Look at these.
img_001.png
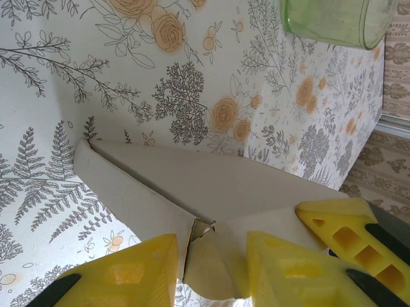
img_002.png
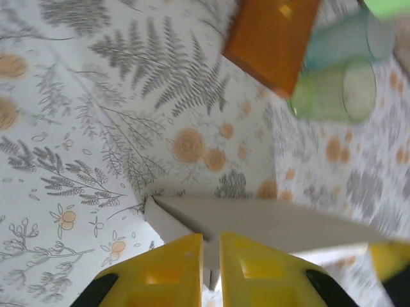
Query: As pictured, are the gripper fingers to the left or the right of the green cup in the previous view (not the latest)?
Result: Left
